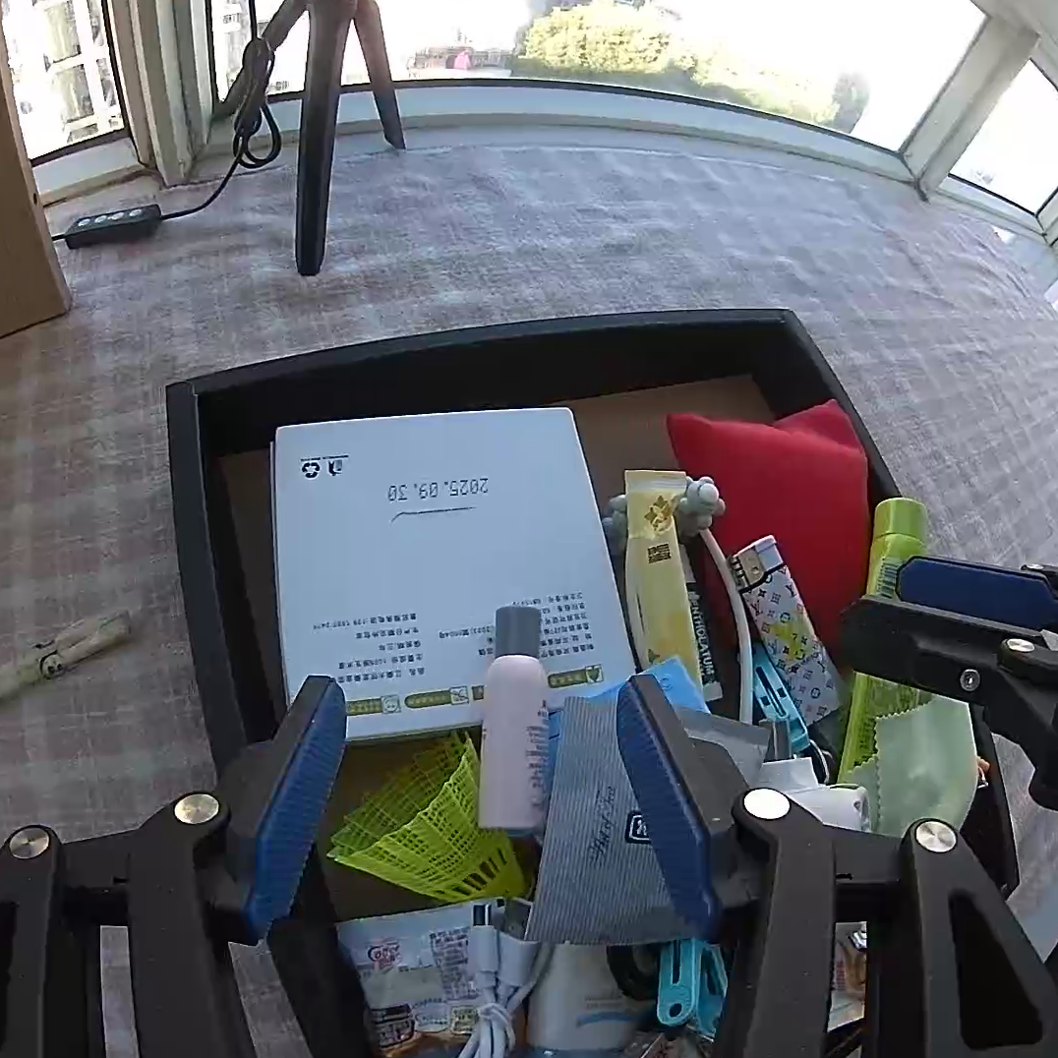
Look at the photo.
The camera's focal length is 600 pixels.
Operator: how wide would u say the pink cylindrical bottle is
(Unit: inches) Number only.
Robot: 0.8
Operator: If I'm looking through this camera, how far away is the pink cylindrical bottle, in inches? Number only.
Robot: 7.1
